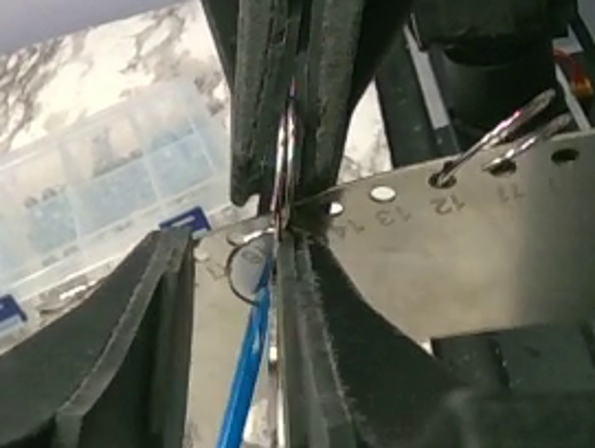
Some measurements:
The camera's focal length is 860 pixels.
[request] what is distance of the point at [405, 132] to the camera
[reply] 557mm
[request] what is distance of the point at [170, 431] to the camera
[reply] 128mm
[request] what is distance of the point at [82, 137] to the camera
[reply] 609mm
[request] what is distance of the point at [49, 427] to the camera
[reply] 69mm
